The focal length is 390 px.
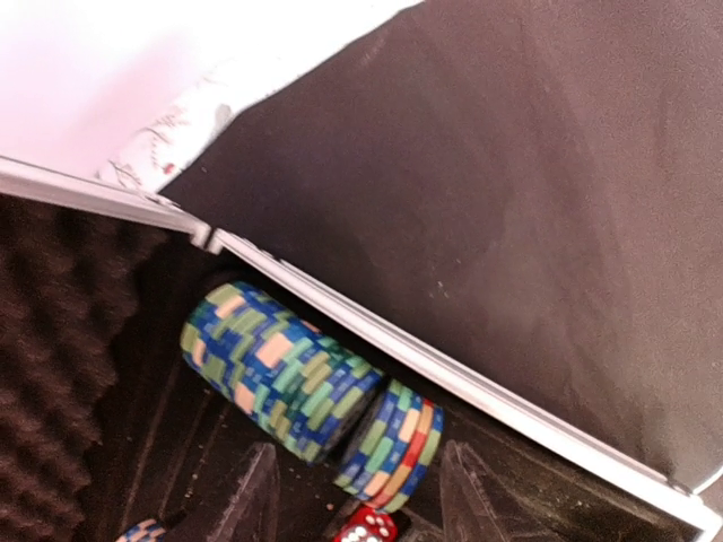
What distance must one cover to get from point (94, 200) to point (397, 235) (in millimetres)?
105

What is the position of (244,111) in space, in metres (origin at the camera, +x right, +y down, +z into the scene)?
(-0.057, -0.077, 0.177)

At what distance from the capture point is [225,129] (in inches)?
7.07

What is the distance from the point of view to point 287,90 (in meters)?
0.170

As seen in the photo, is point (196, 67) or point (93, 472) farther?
point (196, 67)

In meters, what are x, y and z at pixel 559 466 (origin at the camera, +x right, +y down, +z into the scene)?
(0.062, 0.062, 0.097)

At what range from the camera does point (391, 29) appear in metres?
0.157

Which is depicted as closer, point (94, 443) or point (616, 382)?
point (616, 382)

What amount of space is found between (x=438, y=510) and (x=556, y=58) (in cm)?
18.3

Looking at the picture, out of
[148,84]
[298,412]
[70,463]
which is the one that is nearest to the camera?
[298,412]

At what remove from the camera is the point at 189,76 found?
0.193 meters

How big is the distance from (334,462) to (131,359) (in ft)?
0.296

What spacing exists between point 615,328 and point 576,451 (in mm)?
52

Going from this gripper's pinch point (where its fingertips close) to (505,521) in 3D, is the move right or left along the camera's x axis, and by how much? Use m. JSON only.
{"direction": "right", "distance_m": 0.026}

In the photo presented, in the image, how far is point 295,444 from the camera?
0.107 metres

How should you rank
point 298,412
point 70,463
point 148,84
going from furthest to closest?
point 148,84
point 70,463
point 298,412

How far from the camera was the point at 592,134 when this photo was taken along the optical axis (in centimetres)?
12.6

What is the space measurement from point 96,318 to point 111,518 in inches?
4.43

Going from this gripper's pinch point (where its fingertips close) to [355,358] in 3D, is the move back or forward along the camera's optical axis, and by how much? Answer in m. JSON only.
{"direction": "forward", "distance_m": 0.024}

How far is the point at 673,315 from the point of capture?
110 mm

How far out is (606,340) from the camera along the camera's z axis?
0.388 ft

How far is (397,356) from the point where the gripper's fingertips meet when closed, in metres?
0.032

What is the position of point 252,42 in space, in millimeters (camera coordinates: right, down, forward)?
(-58, -123, 183)

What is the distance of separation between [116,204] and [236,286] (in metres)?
0.051

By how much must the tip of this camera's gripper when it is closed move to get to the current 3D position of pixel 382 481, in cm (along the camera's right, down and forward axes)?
(0.6, 0.8, 0.3)

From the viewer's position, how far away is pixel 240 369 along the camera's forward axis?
11.4 centimetres

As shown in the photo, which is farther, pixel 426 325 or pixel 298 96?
pixel 298 96
